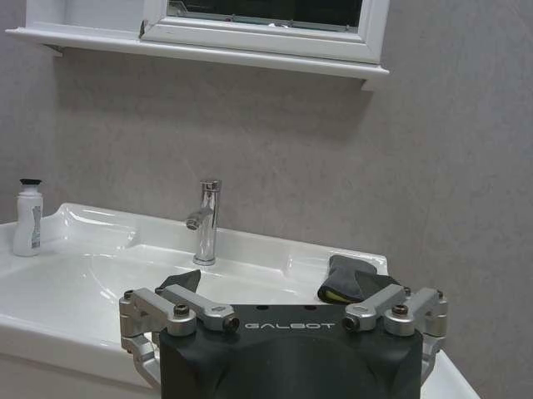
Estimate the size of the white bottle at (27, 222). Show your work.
Real size ≈ 14.4 cm
Endpoints: (26, 255), (30, 180)
Size in the image = √((30 - 26)² + (255 - 180)²) = 75 px
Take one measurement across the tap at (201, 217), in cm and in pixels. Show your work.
Real size ≈ 19.1 cm
Endpoints: (198, 264), (205, 179)
Size in the image = √((205 - 198)² + (264 - 179)²) = 85 px
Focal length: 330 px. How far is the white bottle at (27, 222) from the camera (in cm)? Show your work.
Distance from the camera = focal length · real size / size in the image = 330 · 14.4 / 75 = 63.4 cm
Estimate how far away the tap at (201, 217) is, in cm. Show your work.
Distance from the camera = focal length · real size / size in the image = 330 · 19.1 / 85 = 74.2 cm
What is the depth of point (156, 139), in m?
0.79
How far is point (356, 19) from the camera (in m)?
0.63
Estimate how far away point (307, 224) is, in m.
0.76
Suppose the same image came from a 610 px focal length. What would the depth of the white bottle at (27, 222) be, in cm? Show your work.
Distance from the camera = focal length · real size / size in the image = 610 · 14.4 / 75 = 117.1 cm
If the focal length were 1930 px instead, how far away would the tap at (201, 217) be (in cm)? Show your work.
Distance from the camera = focal length · real size / size in the image = 1930 · 19.1 / 85 = 433.7 cm
